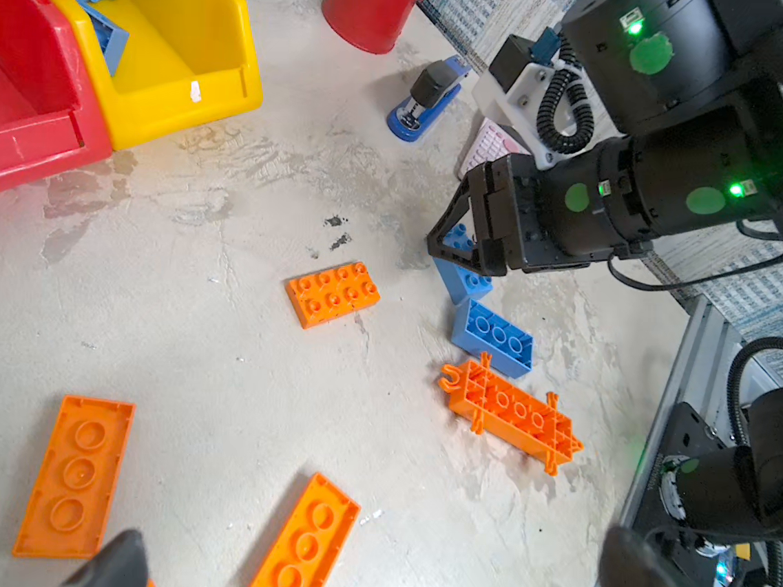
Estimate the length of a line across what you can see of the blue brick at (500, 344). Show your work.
Physical size ≈ 7.2 cm
Edge pixels: (456, 316), (531, 364)
Size in pixels = √((531 − 456)² + (364 − 316)²) = 89 px
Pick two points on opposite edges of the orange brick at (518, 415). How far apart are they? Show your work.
Physical size ≈ 11.6 cm
Edge pixels: (442, 369), (578, 451)
Size in pixels = √((578 − 442)² + (451 − 369)²) = 159 px
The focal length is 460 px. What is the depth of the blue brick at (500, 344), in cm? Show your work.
Depth = focal length × physical size ÷ size in pixels = 460 × 7.2 ÷ 89 = 37.2 cm
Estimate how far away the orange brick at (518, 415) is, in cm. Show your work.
Depth = focal length × physical size ÷ size in pixels = 460 × 11.6 ÷ 159 = 33.6 cm
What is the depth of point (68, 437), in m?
0.219
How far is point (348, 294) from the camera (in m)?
0.328
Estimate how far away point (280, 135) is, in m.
0.391
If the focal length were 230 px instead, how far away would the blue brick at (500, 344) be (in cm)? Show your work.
Depth = focal length × physical size ÷ size in pixels = 230 × 7.2 ÷ 89 = 18.6 cm
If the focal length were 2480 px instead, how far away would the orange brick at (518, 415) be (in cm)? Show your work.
Depth = focal length × physical size ÷ size in pixels = 2480 × 11.6 ÷ 159 = 180.9 cm
